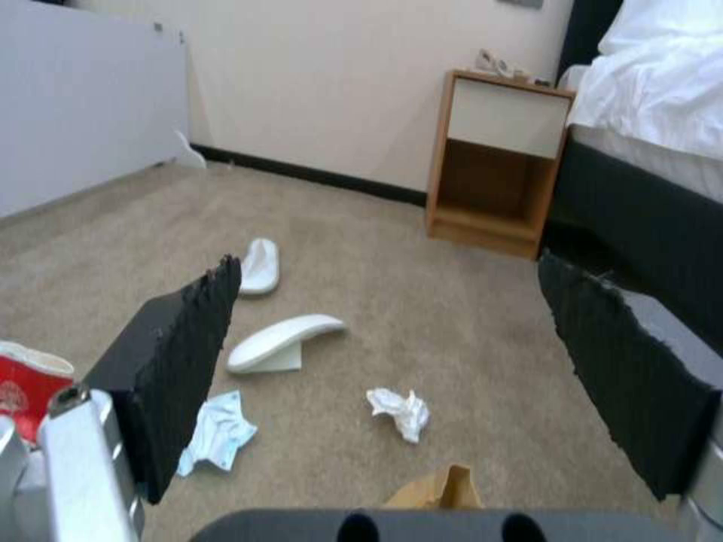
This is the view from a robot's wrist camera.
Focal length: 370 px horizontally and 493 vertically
Of the point at (532, 428) and the point at (149, 84), the more remote from the camera is the point at (149, 84).
Out of the point at (183, 203) and the point at (535, 304), the one further from the camera is the point at (183, 203).
The point at (407, 176) has a depth from the camera of 1.64 m.
The camera is separated from the point at (425, 23) by 1.46 m.
A string stretched from the point at (407, 176) to the point at (149, 84) would measure 1.07 m.
Seen from the camera, the point at (480, 290) lies at a depth of 1.09 m.
